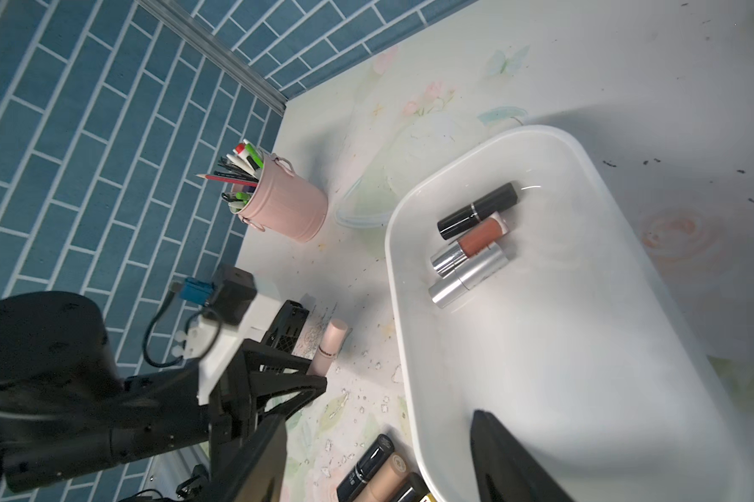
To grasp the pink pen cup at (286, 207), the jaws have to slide left.
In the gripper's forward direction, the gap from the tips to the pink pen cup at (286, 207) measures 35 cm.
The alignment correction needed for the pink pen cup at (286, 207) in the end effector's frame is 13 cm left and 3 cm down.
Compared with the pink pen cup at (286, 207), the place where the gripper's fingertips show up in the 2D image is lower.
